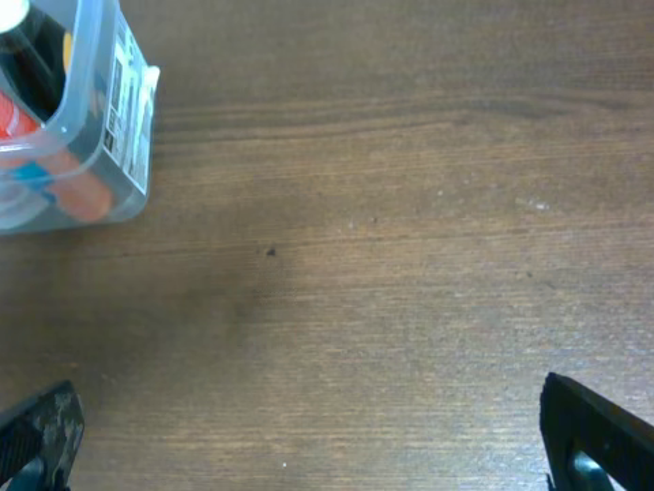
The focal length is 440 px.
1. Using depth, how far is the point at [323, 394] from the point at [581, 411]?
About 16.2 centimetres apart.
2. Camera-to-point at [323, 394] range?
That's 22.9 centimetres.
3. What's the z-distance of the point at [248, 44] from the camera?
About 30.8 centimetres.
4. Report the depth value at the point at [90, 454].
Depth: 22.1 centimetres.
